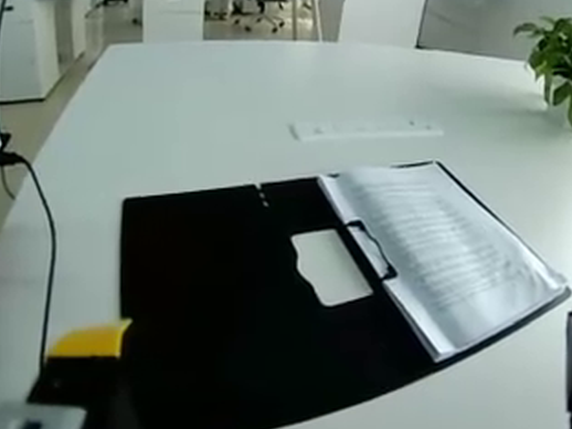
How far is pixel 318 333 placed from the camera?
35.5 cm

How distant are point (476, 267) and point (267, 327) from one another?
0.242m

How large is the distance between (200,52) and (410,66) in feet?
1.992

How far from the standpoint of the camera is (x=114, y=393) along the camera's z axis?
0.076 m

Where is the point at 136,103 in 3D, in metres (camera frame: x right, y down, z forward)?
(-0.304, -0.207, 0.705)

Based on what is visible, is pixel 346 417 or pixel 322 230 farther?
pixel 322 230

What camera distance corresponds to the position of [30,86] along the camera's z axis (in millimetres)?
2132

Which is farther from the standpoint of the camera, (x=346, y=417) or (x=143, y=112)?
(x=143, y=112)

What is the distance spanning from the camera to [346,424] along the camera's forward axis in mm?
283

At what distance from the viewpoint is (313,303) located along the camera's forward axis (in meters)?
0.382

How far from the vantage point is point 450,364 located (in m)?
0.325

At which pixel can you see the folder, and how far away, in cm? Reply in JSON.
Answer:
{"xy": [256, 294], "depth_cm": 38.8}

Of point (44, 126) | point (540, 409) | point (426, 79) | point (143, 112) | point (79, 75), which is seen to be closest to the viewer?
point (540, 409)

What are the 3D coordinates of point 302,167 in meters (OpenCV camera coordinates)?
(0.024, -0.070, 0.571)

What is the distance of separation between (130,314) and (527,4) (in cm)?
326.7

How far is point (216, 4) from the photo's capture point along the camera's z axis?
4218mm

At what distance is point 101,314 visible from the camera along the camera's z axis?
0.348 m

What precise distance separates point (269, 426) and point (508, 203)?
470 millimetres
